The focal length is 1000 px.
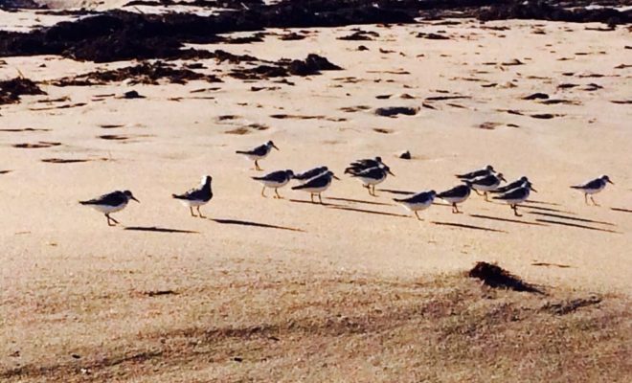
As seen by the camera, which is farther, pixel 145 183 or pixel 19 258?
pixel 145 183

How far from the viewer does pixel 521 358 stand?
7.46m

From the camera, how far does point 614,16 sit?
126ft

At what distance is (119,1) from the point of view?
50688mm

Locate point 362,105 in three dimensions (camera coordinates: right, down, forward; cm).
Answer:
(90, -166, 1927)

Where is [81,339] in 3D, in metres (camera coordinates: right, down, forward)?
(-1.64, 1.04, 7.00)

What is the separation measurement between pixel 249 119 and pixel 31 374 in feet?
37.4

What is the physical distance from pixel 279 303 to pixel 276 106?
38.1 feet

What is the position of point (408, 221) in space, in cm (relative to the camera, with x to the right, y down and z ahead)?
(102, 33, 1100)

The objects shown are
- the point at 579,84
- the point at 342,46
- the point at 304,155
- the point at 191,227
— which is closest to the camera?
the point at 191,227

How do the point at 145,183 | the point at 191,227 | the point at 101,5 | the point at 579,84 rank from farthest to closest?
the point at 101,5 → the point at 579,84 → the point at 145,183 → the point at 191,227

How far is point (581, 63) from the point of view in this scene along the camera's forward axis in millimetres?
26328

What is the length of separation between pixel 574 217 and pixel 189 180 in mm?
4747

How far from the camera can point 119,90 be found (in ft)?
68.9

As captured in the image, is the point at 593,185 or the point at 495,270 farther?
the point at 593,185

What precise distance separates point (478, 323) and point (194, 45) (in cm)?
2481

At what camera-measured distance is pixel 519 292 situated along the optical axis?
845cm

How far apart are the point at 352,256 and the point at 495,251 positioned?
158 cm

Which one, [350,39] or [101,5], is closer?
[350,39]

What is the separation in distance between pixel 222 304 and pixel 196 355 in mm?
751

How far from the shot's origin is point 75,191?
1157 centimetres

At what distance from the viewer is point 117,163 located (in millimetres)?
13484

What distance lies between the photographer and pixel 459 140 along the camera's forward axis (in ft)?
54.0
